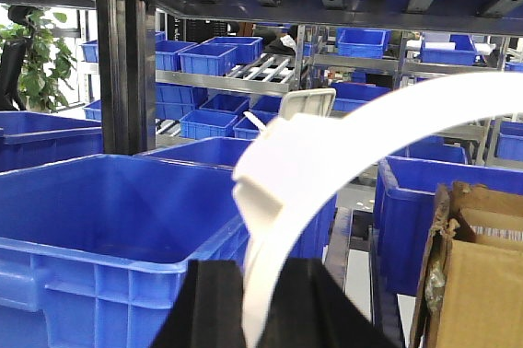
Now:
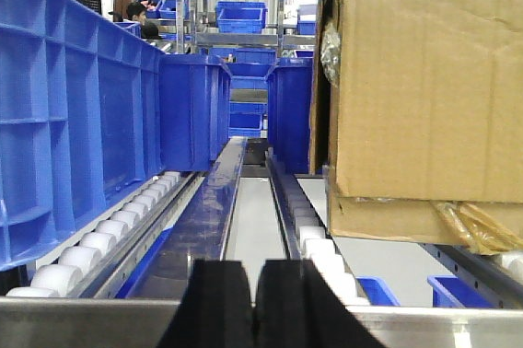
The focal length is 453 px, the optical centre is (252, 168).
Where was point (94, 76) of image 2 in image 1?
hidden
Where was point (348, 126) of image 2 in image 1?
out of view
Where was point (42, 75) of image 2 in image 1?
hidden
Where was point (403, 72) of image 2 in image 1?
[501, 325]
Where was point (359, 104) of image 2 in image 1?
[456, 342]
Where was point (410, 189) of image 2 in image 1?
out of view
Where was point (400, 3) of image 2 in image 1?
[506, 266]
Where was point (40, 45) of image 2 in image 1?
hidden
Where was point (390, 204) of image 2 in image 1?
out of view
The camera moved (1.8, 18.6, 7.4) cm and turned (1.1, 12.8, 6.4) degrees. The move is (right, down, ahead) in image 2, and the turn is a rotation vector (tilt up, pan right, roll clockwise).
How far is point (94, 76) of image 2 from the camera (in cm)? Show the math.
Same point in image 1: hidden, so can't triangulate
Depth by eye ≈ 35.2 cm
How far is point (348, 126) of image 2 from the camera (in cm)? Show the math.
Same point in image 1: out of view, so can't triangulate
Depth by eye ≈ 33.9 cm
